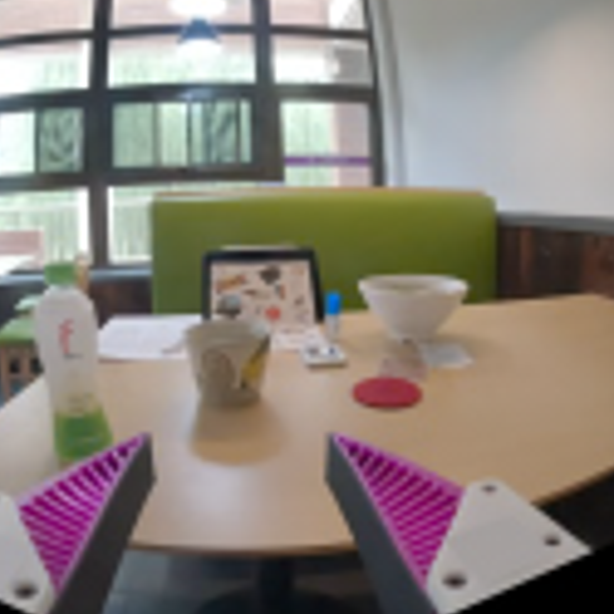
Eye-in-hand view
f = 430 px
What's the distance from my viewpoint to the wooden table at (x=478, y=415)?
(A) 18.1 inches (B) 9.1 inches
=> A
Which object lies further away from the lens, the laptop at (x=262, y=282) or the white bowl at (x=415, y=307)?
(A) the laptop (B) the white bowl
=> A
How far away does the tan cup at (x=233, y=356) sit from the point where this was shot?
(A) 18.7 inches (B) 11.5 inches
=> A
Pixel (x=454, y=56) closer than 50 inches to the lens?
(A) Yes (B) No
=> B
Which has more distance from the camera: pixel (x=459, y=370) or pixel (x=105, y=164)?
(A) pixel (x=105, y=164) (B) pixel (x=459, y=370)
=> A
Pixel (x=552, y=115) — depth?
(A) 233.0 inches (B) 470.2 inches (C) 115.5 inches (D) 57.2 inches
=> D
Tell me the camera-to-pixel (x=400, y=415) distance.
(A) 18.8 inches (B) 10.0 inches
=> A
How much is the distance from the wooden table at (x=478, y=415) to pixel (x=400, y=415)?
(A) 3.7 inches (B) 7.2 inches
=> A
